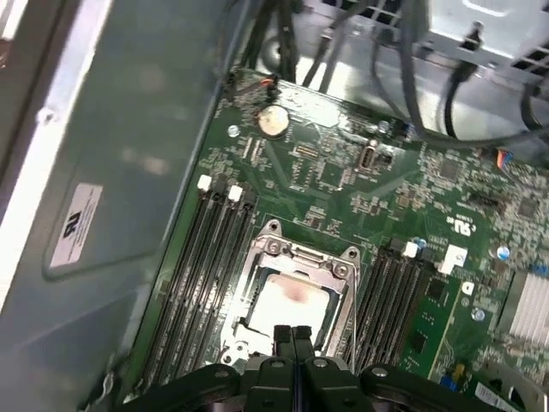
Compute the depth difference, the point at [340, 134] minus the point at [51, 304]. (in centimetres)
The point at [340, 134] sits 10.9 centimeters further back.
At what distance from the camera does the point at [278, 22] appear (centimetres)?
It's about 24.1 centimeters away.
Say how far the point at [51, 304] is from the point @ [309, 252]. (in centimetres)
Approximately 14.4 centimeters.
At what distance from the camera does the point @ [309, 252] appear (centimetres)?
Approximately 22.1 centimeters.
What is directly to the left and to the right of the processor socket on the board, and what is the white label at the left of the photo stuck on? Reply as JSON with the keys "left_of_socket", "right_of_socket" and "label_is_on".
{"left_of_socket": "black memory slots", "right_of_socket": "black memory slots", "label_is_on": "grey metal panel"}
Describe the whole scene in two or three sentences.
A green circuit board sits inside a grey metal computer case, with a processor in a metal socket frame and black memory slots on both sides of it. Dark cables run across the top of the view, and a metal panel with a white label fills the left side. A black gripper reaches in from the bottom edge, in front of the processor socket.
